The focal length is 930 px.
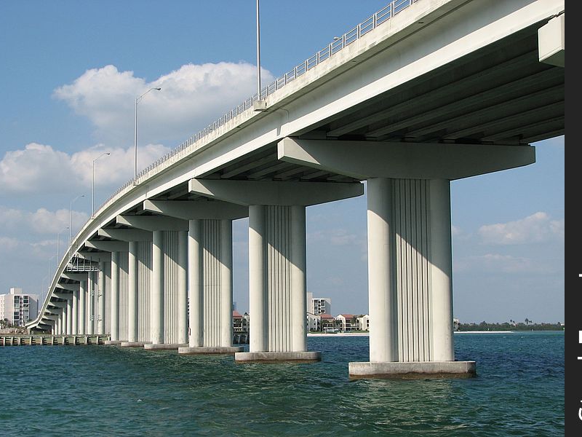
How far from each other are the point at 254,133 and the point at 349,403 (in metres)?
19.4

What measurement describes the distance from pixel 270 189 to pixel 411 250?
726 inches

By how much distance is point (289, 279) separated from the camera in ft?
199

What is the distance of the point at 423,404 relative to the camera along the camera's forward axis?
110 feet

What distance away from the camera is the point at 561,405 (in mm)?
34477

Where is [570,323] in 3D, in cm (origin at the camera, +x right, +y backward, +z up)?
(487, -1616, -183)

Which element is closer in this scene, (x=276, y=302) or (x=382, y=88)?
(x=382, y=88)

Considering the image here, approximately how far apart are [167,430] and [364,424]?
6.17 meters

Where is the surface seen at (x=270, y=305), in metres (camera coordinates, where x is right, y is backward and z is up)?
(-1.29, -60.14, -5.61)

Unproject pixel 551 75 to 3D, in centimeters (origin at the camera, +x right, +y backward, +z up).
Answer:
(940, -3358, 517)

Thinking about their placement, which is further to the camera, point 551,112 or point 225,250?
point 225,250

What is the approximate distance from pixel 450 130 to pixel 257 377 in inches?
624

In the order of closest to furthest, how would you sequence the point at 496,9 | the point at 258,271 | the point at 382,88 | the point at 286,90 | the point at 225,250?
the point at 496,9
the point at 382,88
the point at 286,90
the point at 258,271
the point at 225,250

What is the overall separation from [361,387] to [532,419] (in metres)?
11.0

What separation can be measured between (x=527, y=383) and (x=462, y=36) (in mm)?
21760

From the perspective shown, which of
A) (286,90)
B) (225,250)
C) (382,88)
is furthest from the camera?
(225,250)

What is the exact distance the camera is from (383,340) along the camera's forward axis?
43.8m

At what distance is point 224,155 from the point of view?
2157 inches

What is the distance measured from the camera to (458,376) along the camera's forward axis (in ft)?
144

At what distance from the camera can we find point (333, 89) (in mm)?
39517

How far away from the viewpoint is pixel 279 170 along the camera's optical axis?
58.1 m

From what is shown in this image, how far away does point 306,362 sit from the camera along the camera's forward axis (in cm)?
5927

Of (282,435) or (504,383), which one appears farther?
(504,383)
